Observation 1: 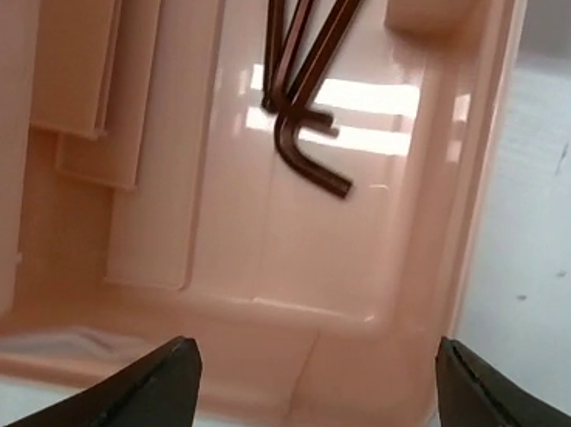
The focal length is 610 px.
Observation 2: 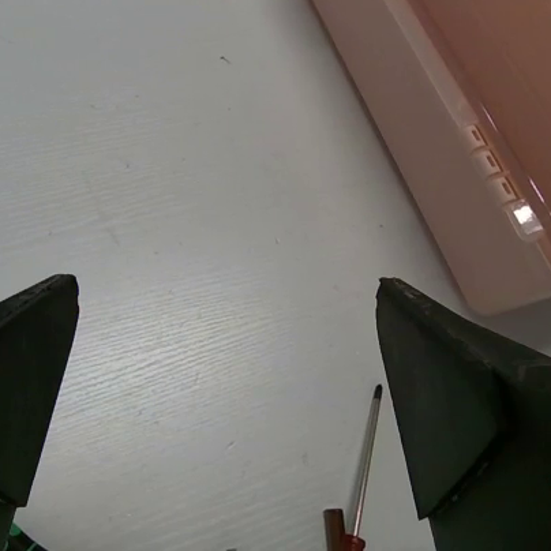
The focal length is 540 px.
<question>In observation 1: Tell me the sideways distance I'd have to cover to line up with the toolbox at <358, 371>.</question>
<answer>Right 1.2 centimetres.</answer>
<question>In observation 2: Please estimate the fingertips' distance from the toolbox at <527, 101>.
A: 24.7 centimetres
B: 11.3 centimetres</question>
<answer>A</answer>
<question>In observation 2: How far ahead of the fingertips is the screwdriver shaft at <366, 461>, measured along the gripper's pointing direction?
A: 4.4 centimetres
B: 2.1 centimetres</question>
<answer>B</answer>
